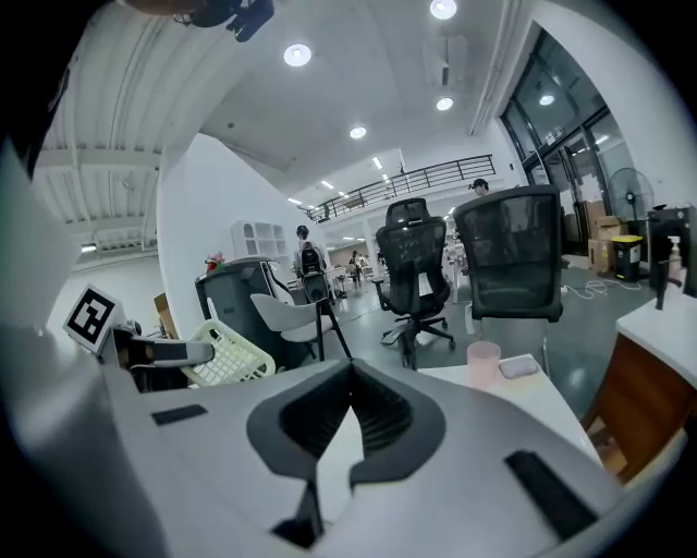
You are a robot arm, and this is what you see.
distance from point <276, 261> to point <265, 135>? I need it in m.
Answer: I'd say 5.953 m.
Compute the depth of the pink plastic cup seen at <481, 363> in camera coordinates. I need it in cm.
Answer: 29.2 cm from the camera.
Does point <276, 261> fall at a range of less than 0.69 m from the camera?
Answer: no
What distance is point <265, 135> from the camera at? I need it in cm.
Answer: It's 419.7 cm away.
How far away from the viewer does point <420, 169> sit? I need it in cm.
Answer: Somewhere near 501.9 cm.
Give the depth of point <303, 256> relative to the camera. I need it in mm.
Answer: I'd say 2272 mm.
